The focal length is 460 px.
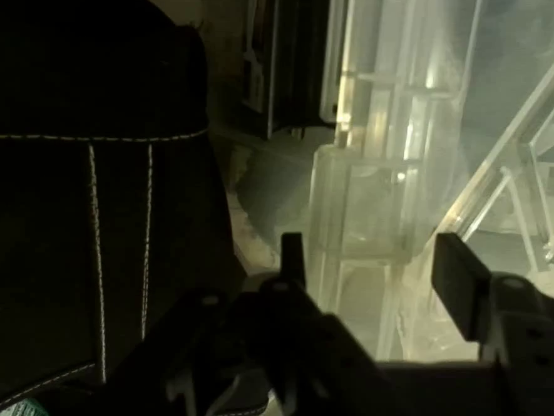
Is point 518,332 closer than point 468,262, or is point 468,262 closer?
point 518,332

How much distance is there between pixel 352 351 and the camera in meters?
0.091

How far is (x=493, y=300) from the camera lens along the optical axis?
11.8 cm

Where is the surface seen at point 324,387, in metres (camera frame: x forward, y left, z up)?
(0.083, -0.009, -0.032)

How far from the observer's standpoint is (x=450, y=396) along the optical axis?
0.087 metres

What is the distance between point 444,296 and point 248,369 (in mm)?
75

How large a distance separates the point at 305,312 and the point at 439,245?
0.072 m

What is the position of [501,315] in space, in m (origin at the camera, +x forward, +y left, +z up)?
(0.103, -0.051, -0.024)

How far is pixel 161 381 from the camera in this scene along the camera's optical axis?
0.295ft

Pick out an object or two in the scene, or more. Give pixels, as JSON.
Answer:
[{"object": "black bag", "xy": [41, 227]}]

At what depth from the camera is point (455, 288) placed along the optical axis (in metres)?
0.145

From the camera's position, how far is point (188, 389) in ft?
0.314

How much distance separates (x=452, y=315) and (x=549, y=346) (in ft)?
0.187

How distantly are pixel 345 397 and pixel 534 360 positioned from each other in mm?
39

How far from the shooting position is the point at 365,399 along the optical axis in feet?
0.249

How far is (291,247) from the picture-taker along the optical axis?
0.150 meters

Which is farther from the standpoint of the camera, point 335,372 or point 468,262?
point 468,262
